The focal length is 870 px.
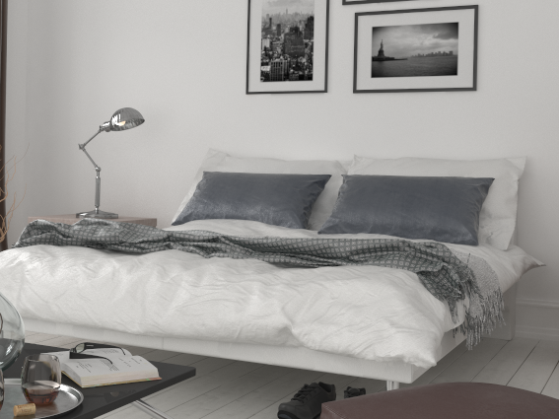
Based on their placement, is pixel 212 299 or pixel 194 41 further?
pixel 194 41

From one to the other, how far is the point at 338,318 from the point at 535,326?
2.37m

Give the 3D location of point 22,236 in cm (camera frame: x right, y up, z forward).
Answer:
(-118, -12, 395)

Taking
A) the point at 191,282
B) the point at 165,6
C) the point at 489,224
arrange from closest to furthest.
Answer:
the point at 191,282 → the point at 489,224 → the point at 165,6

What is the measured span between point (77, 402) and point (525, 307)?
3.41 meters

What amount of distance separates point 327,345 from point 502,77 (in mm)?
2646

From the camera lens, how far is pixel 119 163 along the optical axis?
5976mm

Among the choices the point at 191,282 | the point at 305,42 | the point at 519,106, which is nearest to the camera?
the point at 191,282

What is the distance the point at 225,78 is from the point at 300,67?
524 mm

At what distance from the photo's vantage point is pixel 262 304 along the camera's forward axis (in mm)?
3003

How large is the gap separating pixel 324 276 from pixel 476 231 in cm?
155

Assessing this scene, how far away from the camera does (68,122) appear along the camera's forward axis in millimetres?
6135

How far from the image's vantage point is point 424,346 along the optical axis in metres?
2.71

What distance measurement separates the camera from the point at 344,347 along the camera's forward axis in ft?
9.32

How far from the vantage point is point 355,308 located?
9.62 feet

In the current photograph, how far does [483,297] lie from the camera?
3.45m

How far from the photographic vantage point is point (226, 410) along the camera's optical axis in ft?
10.6

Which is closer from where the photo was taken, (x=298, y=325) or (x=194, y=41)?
(x=298, y=325)

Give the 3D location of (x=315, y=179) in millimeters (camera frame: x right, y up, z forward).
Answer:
(203, 168, 4977)

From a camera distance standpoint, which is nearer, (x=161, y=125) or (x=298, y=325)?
(x=298, y=325)

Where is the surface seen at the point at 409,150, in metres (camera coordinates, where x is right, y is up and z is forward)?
(0.76, 0.35, 5.20)

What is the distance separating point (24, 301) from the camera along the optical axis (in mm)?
3399

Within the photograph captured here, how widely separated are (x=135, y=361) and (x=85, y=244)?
5.12 feet
